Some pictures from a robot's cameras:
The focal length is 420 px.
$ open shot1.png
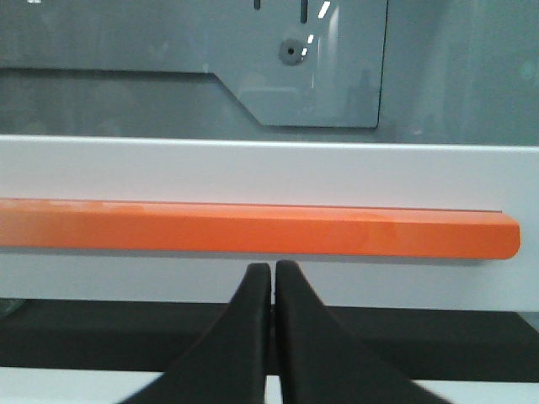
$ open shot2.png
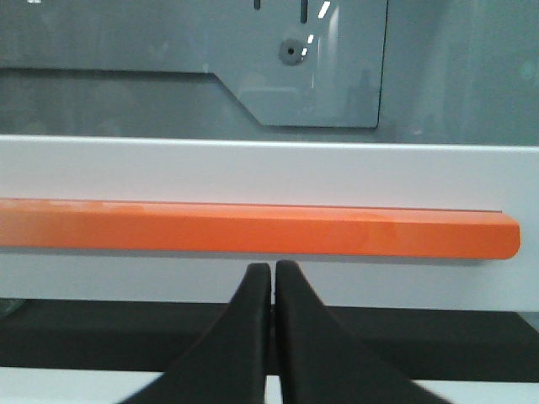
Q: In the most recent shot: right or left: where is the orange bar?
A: left
